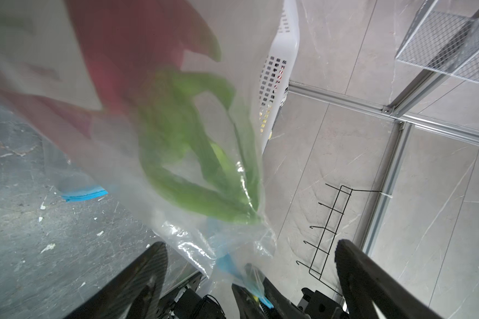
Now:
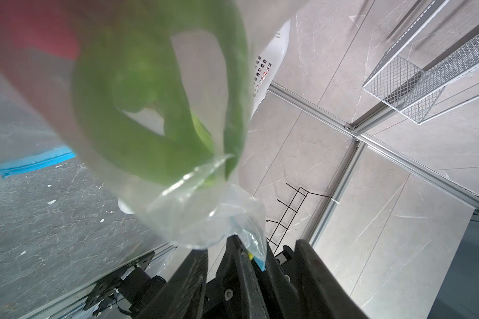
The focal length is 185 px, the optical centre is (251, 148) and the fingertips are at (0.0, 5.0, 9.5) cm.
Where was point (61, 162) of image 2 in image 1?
[103, 195]
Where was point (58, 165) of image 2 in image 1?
[100, 198]
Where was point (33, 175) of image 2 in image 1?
[81, 211]
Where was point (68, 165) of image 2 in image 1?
[108, 197]
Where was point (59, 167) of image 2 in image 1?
[101, 200]
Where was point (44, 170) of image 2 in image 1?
[89, 205]
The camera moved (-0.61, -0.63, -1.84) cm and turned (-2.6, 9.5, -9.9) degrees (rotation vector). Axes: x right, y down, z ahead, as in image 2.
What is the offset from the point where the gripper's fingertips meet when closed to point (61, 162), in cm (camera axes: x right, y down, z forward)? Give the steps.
Match in image 1: (103, 195)
Lens distortion: small
Corrected for the turn = (103, 195) rotated by (2.6, -9.5, 9.9) degrees = (39, 160)
Shift in x = 39 - 61 = -22 px
Pixels from centre = 39 - 251 = -212 px
Depth = (focal length * move right - pixels from centre * move ahead) / shift = (185 * (-0.61) - (-212) * (-1.84)) / (-22) = (-112.85 - 390.08) / (-22) = -502.93 / (-22) = 22.9 cm
Right of the camera = (x - centre x) * depth / focal length = (61 - 251) * 22.9 / 185 = -23.5 cm
Down from the camera = (y - centre y) * depth / focal length = (162 - 148) * 22.9 / 185 = 1.7 cm
From the fingertips = (right, down, depth) - fingertips = (-23.5, 1.7, 22.9) - (0.0, 5.0, 9.5) = (-23.5, -3.3, 13.4) cm
Between the fingers? no
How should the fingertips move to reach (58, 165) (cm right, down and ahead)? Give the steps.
Match in image 1: (100, 198)
Lens distortion: small
Corrected for the turn = (100, 198) rotated by (2.6, -9.5, 9.9) degrees = (35, 163)
Shift in x = 35 - 58 = -23 px
Pixels from centre = 35 - 251 = -216 px
Depth = (focal length * move right - pixels from centre * move ahead) / shift = (185 * (-0.61) - (-216) * (-1.84)) / (-23) = (-112.85 - 397.44) / (-23) = -510.29 / (-23) = 22.2 cm
Right of the camera: about -23.4 cm
Down from the camera: about 1.9 cm
From the fingertips = (right, down, depth) - fingertips = (-23.4, 1.9, 22.2) - (0.0, 5.0, 9.5) = (-23.4, -3.1, 12.7) cm
Between the fingers? no
